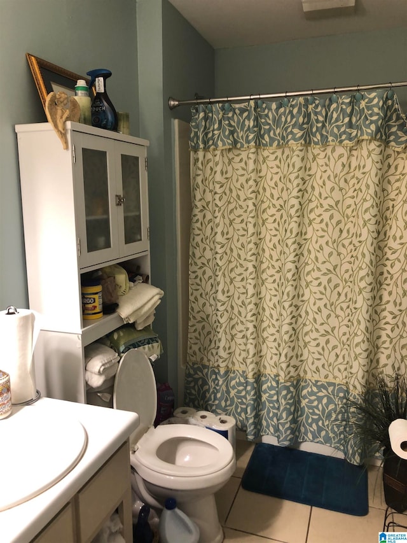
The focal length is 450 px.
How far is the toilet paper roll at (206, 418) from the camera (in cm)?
232.2
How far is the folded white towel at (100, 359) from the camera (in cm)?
164.6
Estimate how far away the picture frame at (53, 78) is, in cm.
159.2
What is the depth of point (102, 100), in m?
1.69
